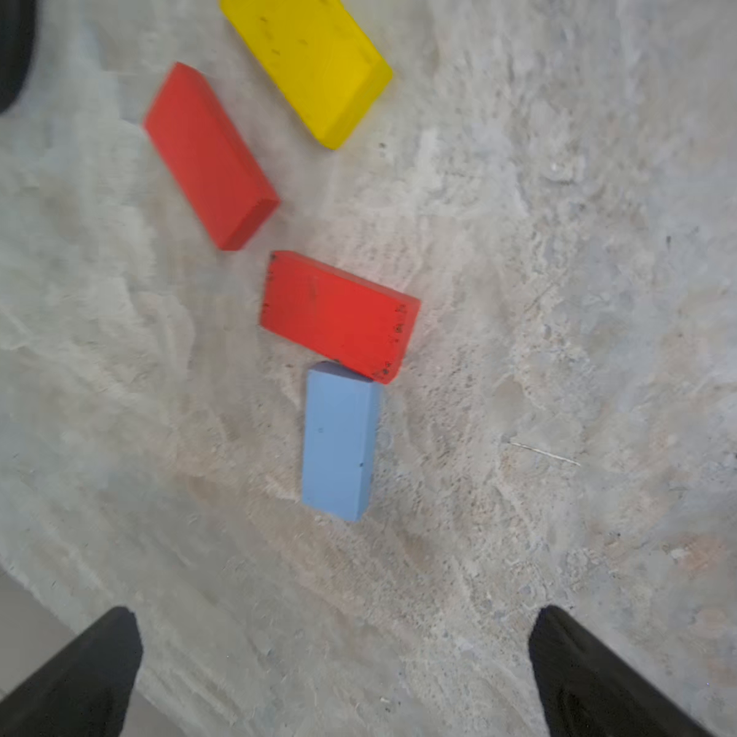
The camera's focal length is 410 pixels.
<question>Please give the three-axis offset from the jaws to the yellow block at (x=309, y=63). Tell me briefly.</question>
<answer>I'd say 0.009 m left, 0.115 m up and 0.098 m forward.</answer>
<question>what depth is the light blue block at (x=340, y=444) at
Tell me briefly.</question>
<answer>It's 0.168 m away.</answer>
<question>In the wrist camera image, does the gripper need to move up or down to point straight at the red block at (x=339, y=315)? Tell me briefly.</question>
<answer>Looks like up.</answer>
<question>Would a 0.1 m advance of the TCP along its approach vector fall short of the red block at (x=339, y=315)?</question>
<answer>nope</answer>
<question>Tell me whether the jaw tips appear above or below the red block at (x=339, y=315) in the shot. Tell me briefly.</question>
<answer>The jaw tips appear below the red block at (x=339, y=315) in the shot.</answer>
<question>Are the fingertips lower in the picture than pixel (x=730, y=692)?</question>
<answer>Nope.</answer>
